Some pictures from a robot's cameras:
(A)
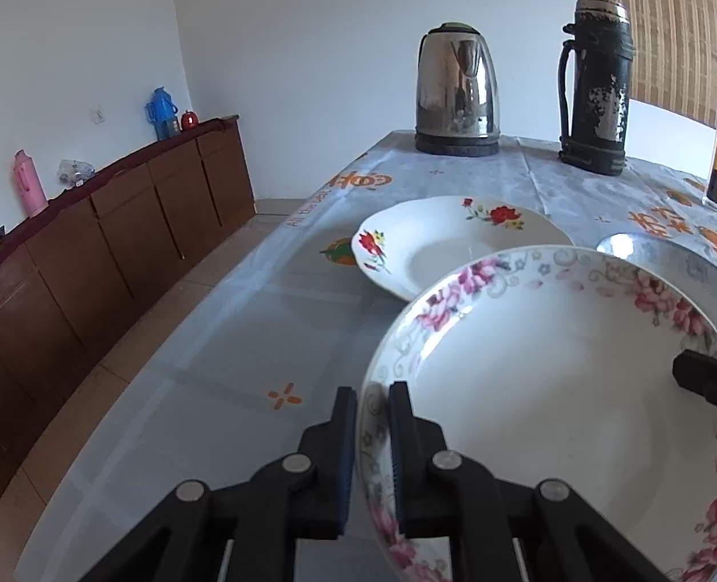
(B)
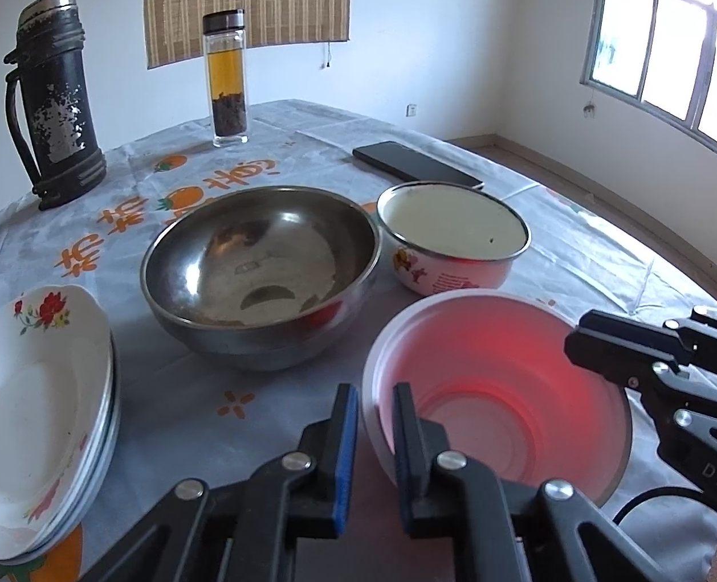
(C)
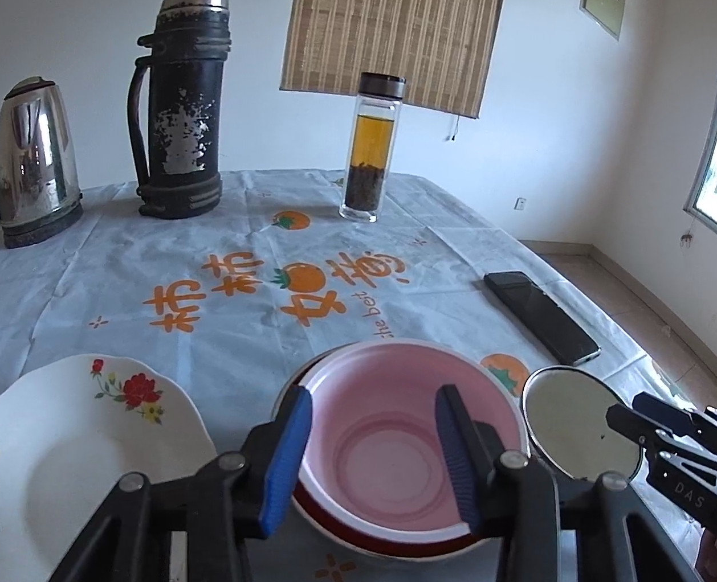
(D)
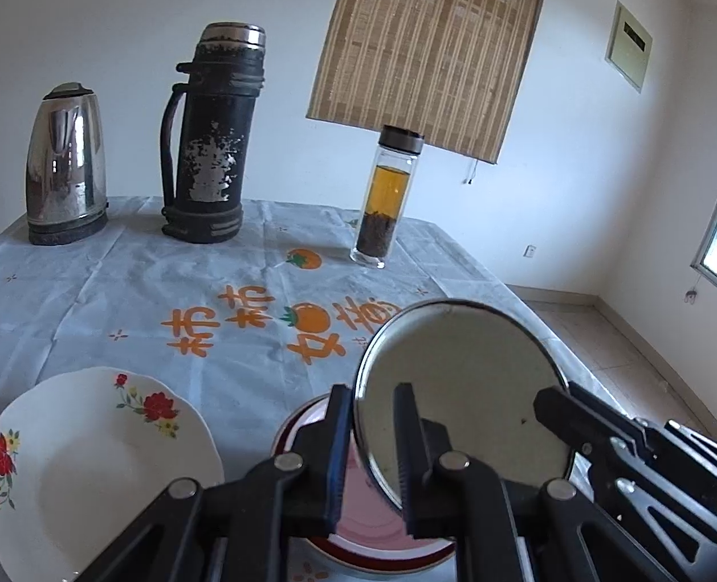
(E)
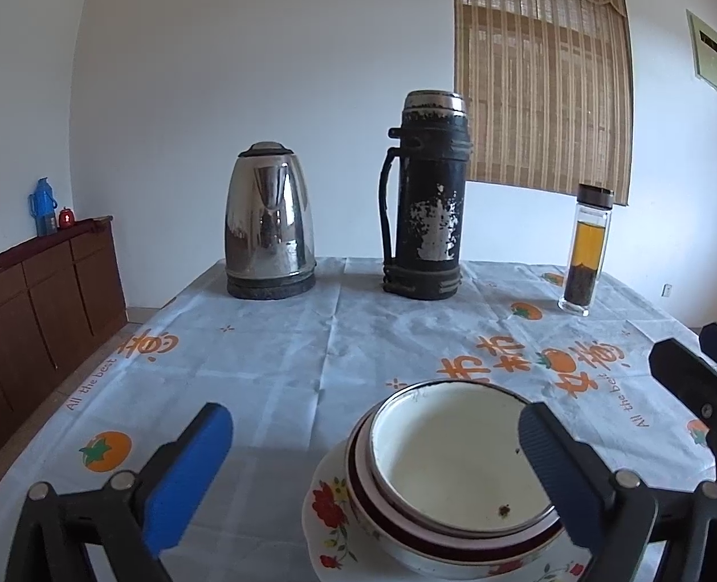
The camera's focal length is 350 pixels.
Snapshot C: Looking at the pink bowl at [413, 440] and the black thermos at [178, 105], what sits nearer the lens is the pink bowl.
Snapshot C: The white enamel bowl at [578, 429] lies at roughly 0.207 metres from the camera.
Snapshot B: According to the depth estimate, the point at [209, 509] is 0.062 metres from the camera.
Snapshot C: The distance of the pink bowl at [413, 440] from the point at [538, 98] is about 2.488 metres.
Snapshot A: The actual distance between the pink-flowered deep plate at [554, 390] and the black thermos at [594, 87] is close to 0.558 metres.
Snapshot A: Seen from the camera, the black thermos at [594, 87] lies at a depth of 0.405 metres.
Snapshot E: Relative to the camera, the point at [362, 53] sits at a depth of 1.483 metres.
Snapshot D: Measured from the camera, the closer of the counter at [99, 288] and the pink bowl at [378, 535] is the pink bowl.
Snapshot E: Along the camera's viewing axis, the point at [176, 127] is 1.665 metres out.
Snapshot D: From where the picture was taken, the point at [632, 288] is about 2.521 metres away.
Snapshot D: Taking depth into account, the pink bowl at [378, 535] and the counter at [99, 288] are 0.401 metres apart.
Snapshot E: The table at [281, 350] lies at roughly 0.404 metres from the camera.
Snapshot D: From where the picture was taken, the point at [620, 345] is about 2.358 metres away.
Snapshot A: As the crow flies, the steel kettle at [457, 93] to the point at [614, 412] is 0.553 metres.
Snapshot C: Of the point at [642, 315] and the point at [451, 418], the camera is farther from the point at [642, 315].
